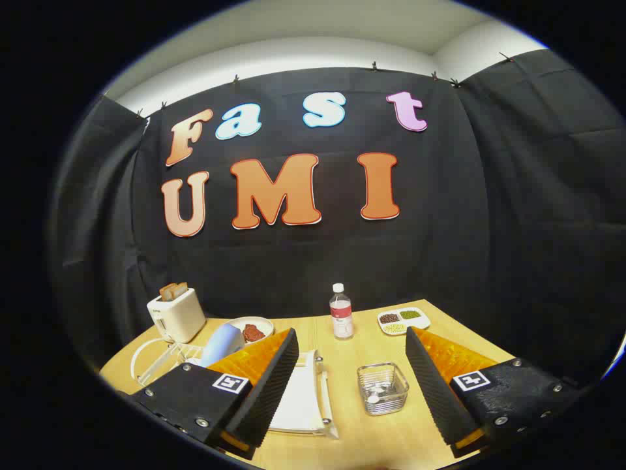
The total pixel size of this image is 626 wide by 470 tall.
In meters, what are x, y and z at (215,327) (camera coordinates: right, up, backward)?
(-0.368, -0.367, -0.646)

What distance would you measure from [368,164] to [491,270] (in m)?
0.737

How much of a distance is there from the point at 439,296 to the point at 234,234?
901 millimetres

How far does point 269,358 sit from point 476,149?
1088mm

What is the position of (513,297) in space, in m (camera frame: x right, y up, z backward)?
(0.778, -0.281, -0.526)

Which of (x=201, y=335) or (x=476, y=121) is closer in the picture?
(x=201, y=335)

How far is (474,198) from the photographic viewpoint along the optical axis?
2.316ft

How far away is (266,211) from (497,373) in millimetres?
804

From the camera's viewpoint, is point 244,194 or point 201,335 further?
point 244,194

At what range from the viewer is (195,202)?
0.802 metres

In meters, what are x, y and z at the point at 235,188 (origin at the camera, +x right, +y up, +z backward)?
(-0.314, 0.210, -0.792)

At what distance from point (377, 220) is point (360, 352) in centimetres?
53.1

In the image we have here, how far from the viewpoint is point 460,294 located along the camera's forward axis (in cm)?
74.4

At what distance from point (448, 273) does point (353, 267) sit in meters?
0.413

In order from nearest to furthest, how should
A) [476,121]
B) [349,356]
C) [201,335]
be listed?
[349,356]
[201,335]
[476,121]

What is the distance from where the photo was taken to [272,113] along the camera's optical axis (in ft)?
2.532

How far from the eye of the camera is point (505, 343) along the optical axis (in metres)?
0.512

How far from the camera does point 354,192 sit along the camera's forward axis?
0.774 metres

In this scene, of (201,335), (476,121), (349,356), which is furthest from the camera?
(476,121)

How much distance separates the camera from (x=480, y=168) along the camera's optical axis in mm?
689

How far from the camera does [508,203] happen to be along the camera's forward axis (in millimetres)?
566

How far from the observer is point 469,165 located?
2.295ft

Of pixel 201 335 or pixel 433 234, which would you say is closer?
pixel 201 335
